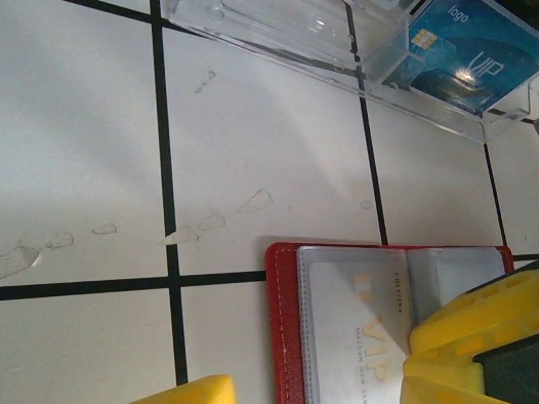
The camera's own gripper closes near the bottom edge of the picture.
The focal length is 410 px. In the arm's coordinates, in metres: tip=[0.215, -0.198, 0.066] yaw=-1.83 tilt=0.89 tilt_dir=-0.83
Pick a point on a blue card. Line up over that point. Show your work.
Blue card: at (477, 55)
Spot straight below the gripper: (223, 382)
Offset right in the picture ~ 0.111 m
Offset up in the picture ~ 0.157 m
Picture right, in the arm's axes = (cos(yaw), sin(yaw)) = (cos(-1.83), sin(-1.83)) = (-0.256, -0.967)
Picture up, in the arm's axes = (-sin(yaw), cos(yaw)) = (0.967, -0.256)
Move = offset right * picture right + offset up * picture up = 0.111 * (-0.256, -0.967) + 0.157 * (0.967, -0.256) = (0.123, -0.148) m
Goal = tip + move = (0.215, -0.198) + (0.123, -0.148) = (0.338, -0.346) m
Length of the move = sqrt(0.123**2 + (-0.148)**2) = 0.192 m
Lined up before moving (within 0.02 m)? 0.192 >= 0.02, so no
